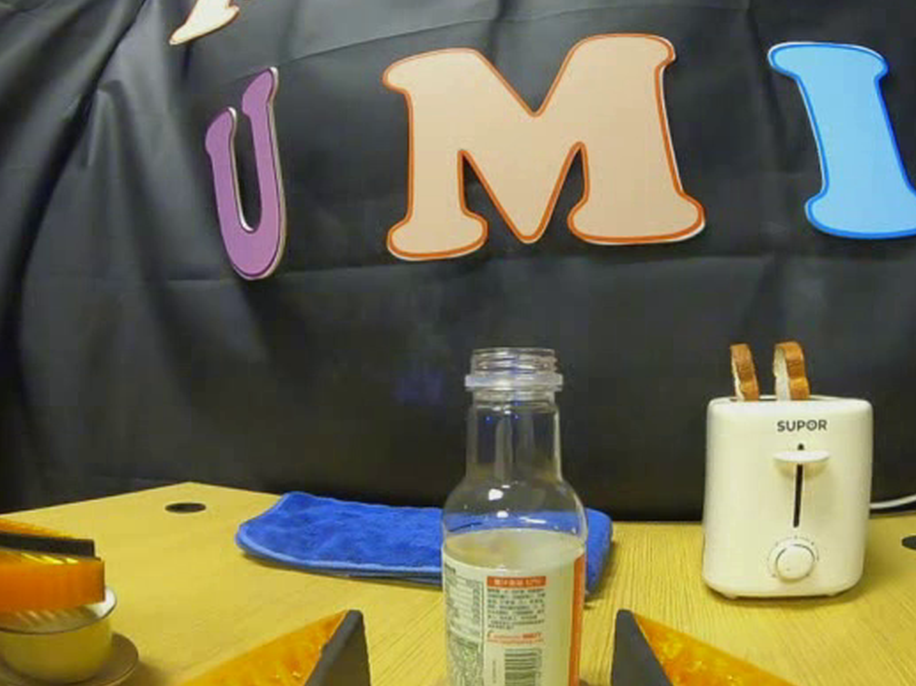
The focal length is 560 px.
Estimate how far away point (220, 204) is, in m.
0.779
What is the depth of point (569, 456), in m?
0.651
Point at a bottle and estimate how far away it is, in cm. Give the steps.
Pixel: (512, 550)
Edges: (444, 546), (585, 547)
Span in pixels = sqrt((585 - 444)**2 + (547 - 546)**2) = 141 px
Real span ~ 5.5 cm
Distance from the camera = focal length * real span / span in pixels = 560 * 5.5 / 141 = 21.8 cm
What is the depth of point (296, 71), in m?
0.745
